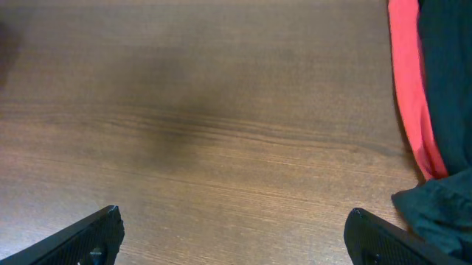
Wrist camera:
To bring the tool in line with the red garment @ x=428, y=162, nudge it right.
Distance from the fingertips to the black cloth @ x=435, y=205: 0.30 meters.
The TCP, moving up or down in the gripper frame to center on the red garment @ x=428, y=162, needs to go 0.09 meters down.
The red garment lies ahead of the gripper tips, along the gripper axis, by 0.18 meters.
